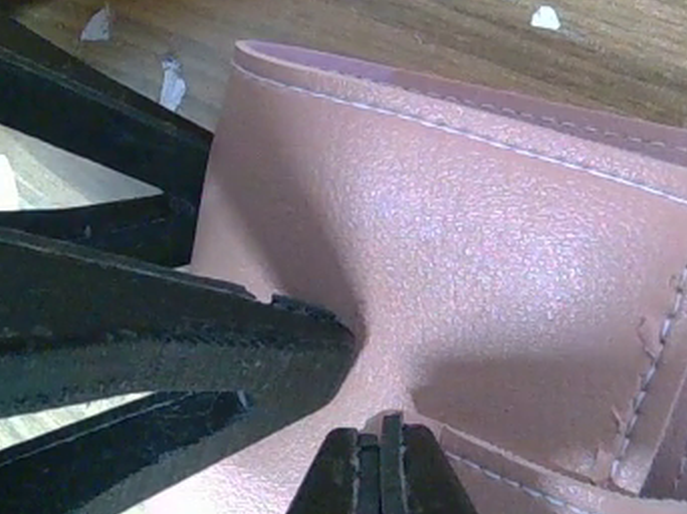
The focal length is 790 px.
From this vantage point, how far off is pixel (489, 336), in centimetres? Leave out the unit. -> 9.7
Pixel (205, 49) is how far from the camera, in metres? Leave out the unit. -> 0.141
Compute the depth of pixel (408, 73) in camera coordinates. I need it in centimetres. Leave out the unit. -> 11.0
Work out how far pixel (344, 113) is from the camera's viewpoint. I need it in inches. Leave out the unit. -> 4.0
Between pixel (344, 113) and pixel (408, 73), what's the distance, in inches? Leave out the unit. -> 0.5
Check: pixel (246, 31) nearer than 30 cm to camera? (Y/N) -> Y
